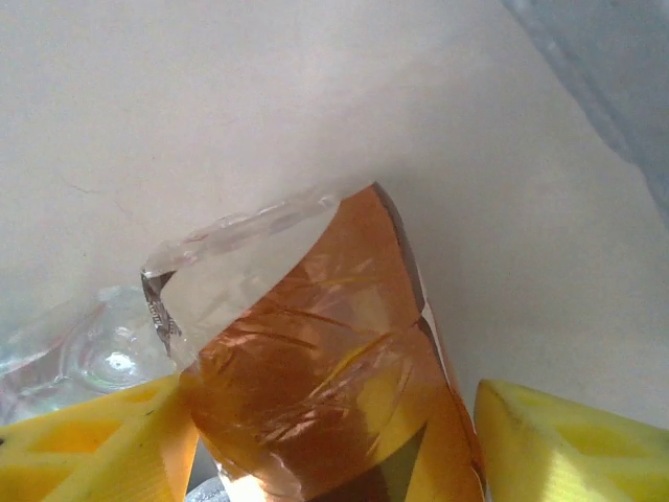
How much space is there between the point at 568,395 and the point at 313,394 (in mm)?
79

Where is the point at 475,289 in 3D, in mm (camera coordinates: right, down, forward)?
(38, 10, 108)

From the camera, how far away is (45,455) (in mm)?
60

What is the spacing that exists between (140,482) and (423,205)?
8.4cm

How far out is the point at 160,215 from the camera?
0.130m

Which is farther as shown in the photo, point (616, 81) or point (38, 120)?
point (38, 120)

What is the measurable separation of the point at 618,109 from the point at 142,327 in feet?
0.501

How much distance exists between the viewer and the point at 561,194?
0.316 ft

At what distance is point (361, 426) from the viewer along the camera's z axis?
0.225 feet

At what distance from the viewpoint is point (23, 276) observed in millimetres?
155

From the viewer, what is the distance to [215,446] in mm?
75

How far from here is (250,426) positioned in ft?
0.232

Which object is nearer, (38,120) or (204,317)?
(204,317)

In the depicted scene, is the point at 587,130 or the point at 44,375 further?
the point at 44,375

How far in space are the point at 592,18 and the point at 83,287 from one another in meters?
0.169

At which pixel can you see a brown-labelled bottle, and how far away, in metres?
(314, 386), 0.069 metres

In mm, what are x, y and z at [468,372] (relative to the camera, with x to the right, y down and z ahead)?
(38, 34, 115)

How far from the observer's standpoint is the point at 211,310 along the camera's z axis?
0.071 m
